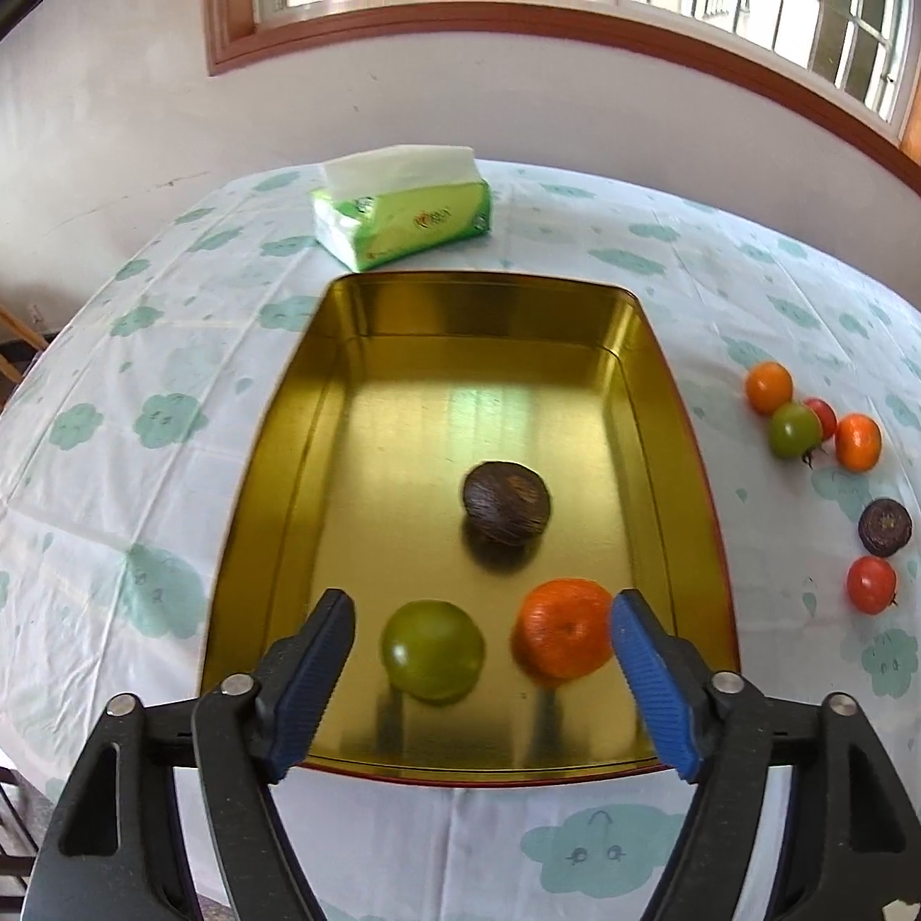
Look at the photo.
If the green tissue pack at (388, 202) started tipping sideways toward the orange at (766, 382), which side of the green tissue pack at (388, 202), right or left as the camera sees it, would need a brace? -> Right.
Poking the green tomato at (432, 644) so it drifts away from the orange at (766, 382): left or right side, as the camera sees it? -> Right.
Suppose the green tissue pack at (388, 202) were placed in the green tomato at (432, 644)'s spot. Would it appear smaller in the camera image than it does now? -> No.
If objects were handed over in order from the top of the image to the bottom, which of the orange at (766, 382) or the green tissue pack at (388, 202) would be handed over first? -> The green tissue pack.
